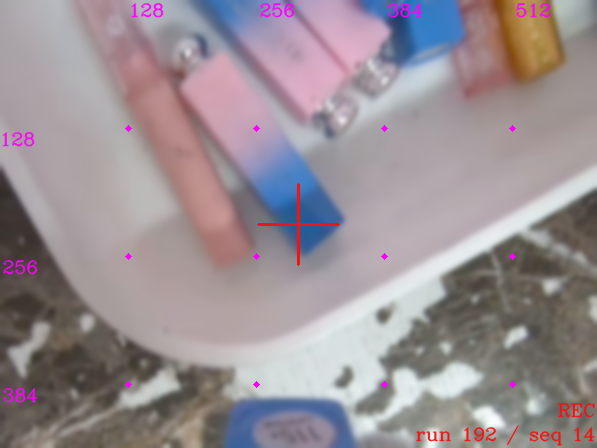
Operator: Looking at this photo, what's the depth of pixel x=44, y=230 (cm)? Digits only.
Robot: 13.0
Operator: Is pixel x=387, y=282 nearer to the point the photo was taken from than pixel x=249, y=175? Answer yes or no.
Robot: yes
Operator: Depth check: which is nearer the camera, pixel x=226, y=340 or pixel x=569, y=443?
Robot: pixel x=226, y=340
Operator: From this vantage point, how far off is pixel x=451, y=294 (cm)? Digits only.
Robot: 21.3
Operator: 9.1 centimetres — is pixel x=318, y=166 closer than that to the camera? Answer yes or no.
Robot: no
